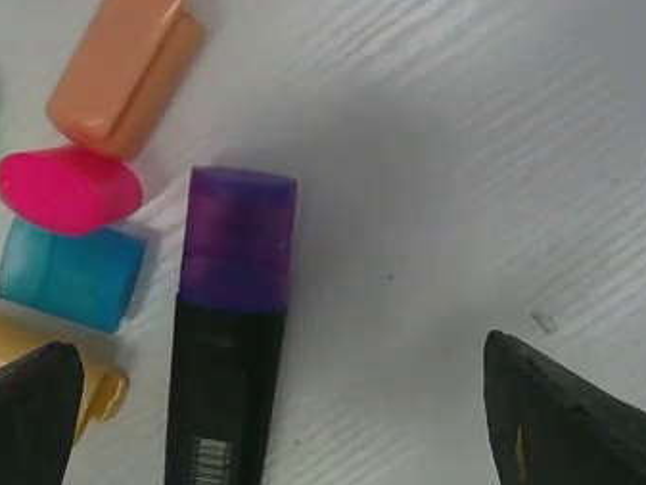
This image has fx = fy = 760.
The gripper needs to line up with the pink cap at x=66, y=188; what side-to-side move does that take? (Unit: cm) Should be 4.7 centimeters left.
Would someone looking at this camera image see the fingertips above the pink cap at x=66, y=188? No.
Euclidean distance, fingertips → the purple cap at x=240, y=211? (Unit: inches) Looks like 1.7 inches.
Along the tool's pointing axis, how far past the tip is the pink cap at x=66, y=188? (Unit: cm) About 3.7 centimeters.
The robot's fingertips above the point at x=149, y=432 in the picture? Yes.
